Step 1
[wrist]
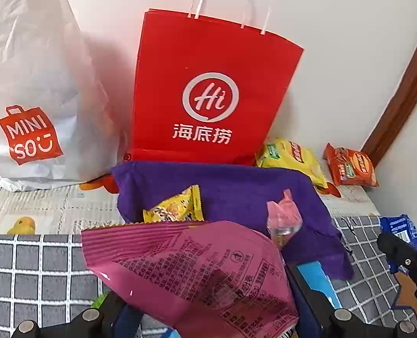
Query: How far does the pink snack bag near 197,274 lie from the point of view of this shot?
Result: 7.9 cm
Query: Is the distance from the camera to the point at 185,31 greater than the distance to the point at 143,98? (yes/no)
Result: no
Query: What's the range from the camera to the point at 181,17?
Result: 25.8 cm
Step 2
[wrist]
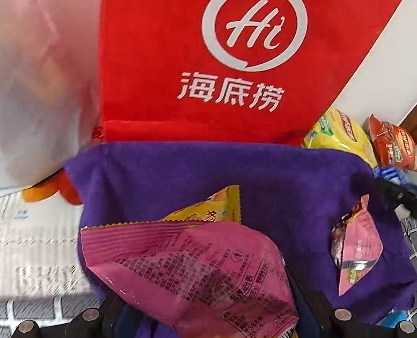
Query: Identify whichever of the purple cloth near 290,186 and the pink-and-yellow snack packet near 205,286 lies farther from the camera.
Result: the purple cloth
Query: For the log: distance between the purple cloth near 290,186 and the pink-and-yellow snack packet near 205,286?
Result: 20.8 cm
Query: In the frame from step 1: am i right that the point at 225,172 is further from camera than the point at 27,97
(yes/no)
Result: yes
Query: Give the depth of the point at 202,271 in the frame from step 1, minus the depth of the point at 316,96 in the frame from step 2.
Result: -13.7 cm
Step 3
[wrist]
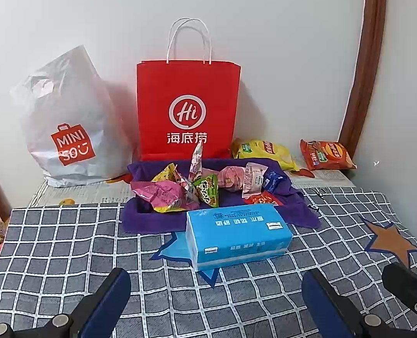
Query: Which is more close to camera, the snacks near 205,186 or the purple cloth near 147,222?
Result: the purple cloth
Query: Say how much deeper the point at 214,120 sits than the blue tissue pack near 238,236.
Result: 22.3 cm
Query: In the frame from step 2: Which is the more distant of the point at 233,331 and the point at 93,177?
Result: the point at 93,177
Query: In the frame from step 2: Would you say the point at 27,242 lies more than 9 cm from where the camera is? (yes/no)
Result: yes
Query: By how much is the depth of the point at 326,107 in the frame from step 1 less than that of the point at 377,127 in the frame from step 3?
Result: 11.3 cm
